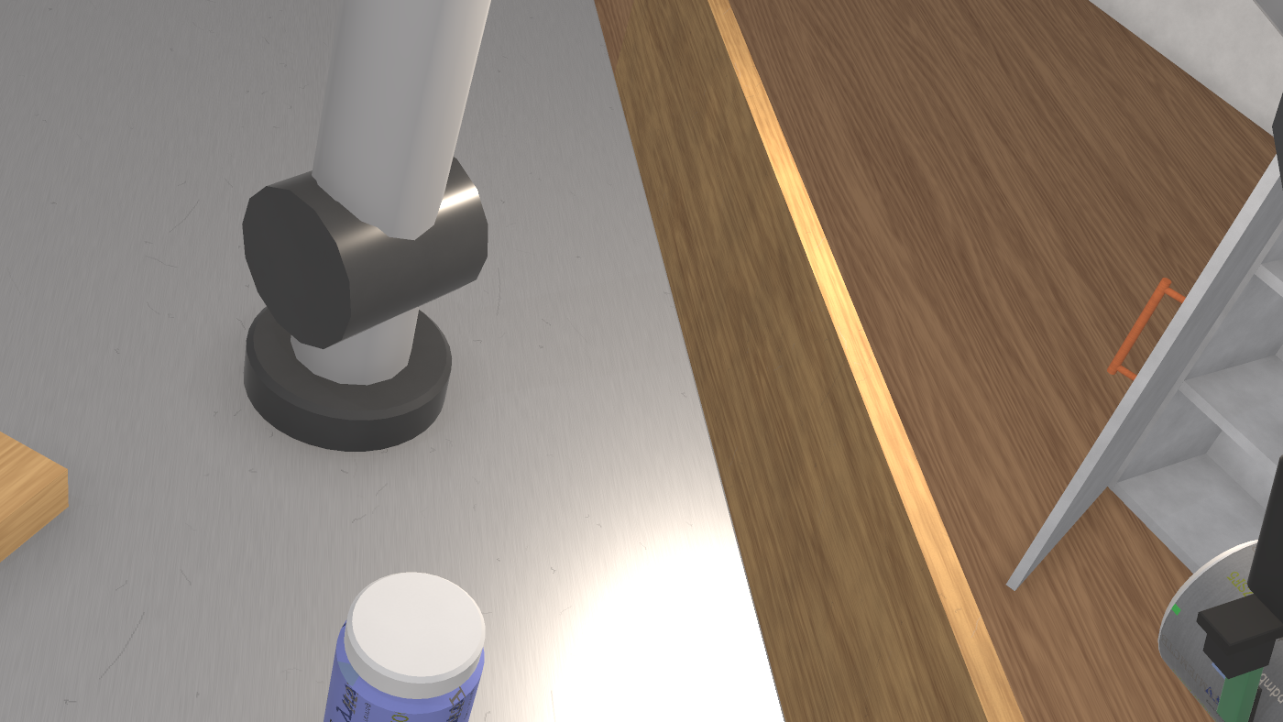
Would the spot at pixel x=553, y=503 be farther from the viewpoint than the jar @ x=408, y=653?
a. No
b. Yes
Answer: b.
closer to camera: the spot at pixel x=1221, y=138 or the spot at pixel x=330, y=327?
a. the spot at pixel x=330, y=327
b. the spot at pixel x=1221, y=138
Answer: a.
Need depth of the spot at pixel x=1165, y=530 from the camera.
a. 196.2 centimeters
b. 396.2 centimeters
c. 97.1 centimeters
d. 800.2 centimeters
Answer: a.
